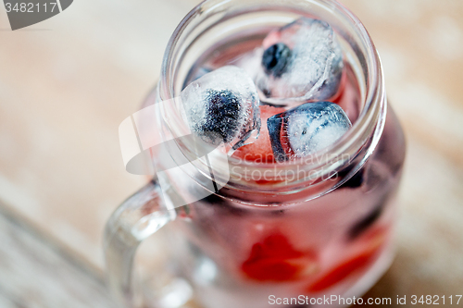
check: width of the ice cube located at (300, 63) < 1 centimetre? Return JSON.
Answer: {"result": false}
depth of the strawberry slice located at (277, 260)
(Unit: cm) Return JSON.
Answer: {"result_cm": 22.5}
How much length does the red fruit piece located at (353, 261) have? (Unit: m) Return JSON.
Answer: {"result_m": 0.036}
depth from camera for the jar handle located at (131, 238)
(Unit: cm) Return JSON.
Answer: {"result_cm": 23.6}
